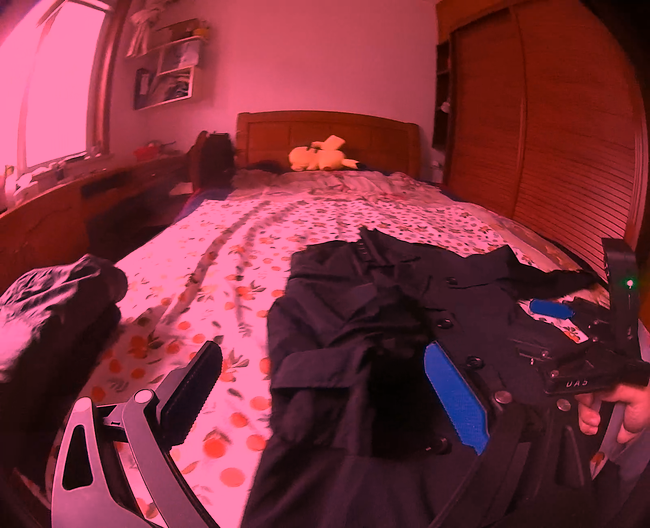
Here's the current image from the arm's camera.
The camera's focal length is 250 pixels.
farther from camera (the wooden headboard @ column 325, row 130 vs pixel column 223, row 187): The wooden headboard @ column 325, row 130
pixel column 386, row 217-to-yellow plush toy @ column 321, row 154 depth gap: 0.71 m
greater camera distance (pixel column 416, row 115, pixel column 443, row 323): Pixel column 416, row 115
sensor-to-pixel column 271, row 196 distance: 1.15 m
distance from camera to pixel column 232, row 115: 1.63 m
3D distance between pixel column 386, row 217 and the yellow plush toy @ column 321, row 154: 0.97 m
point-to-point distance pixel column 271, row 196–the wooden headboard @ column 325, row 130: 0.95 m
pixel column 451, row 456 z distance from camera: 0.16 m
